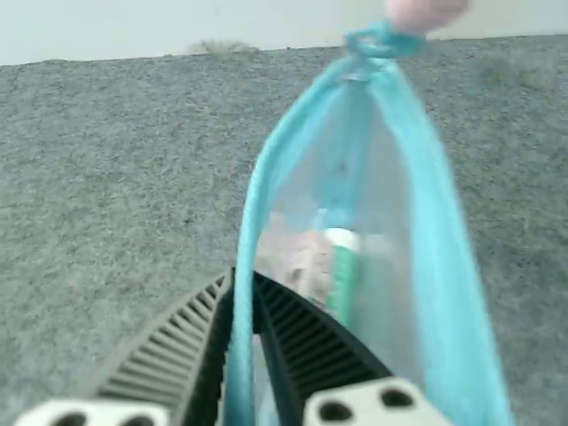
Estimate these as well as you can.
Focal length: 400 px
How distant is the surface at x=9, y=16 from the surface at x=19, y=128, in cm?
19.9 cm
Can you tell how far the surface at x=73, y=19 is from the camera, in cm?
53.4 cm
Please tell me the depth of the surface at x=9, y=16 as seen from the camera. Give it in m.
0.521 m
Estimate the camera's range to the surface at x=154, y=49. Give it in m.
0.572 m
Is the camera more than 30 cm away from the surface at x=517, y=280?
No
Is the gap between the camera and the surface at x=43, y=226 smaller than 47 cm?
Yes
